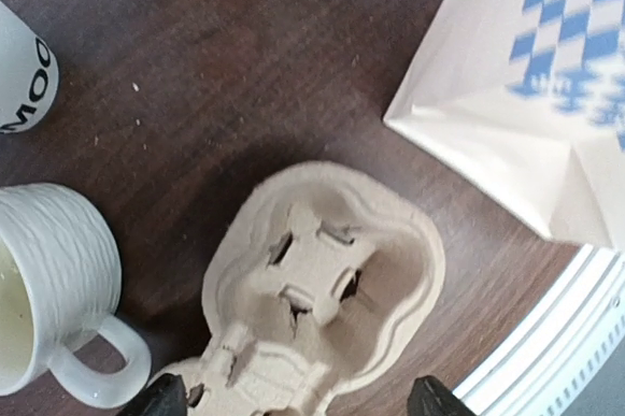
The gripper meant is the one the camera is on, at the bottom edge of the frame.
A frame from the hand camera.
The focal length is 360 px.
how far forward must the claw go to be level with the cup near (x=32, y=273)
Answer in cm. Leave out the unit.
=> 2.9
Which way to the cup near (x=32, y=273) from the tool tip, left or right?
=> left
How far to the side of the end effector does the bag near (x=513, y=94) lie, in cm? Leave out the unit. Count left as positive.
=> -7.3
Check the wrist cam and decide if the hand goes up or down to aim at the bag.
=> up
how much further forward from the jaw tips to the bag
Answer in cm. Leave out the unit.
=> 4.9
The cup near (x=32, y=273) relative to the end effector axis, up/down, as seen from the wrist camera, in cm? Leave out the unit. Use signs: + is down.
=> -1.7
